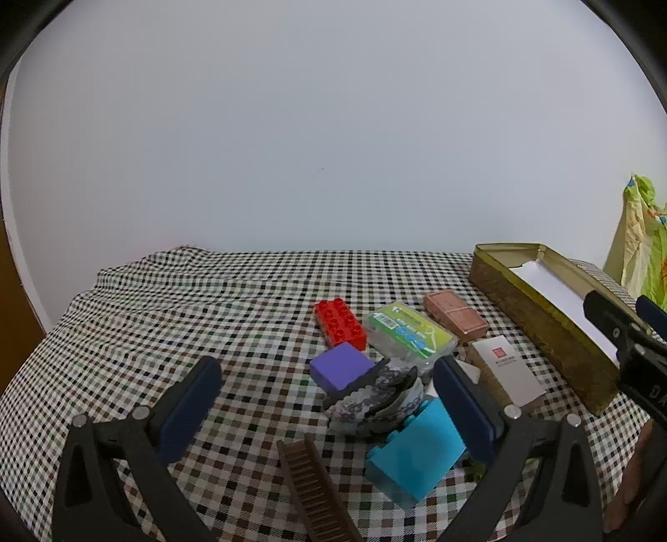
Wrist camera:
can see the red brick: 1
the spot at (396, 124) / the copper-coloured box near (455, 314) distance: 29.5 cm
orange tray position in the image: Not in the image
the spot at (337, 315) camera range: 24.5 cm
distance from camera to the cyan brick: 11.2 cm
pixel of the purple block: (342, 368)
